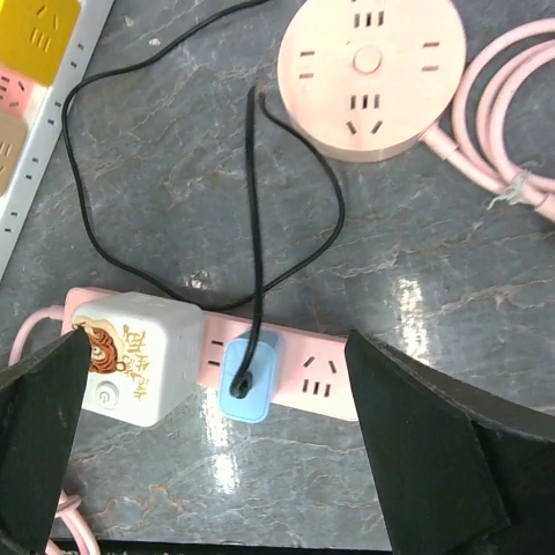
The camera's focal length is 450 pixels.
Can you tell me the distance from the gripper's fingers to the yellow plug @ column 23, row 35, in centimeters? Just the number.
22.6
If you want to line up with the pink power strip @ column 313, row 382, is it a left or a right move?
right
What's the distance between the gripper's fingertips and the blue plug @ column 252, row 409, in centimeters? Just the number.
9.3
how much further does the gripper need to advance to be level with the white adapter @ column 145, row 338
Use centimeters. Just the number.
4.1
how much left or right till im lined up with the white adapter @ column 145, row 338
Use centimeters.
3.6 left
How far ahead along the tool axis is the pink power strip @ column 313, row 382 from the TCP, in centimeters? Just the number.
4.3
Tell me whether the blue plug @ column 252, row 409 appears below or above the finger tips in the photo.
below
